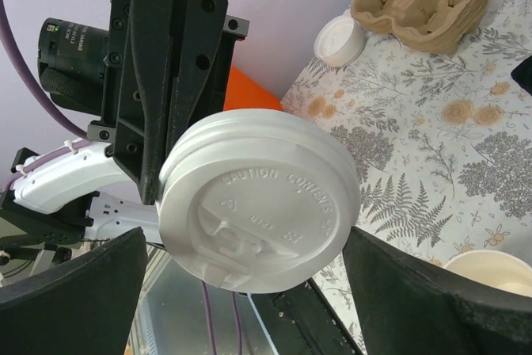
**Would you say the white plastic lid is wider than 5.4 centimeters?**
yes

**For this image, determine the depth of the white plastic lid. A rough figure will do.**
13 centimeters

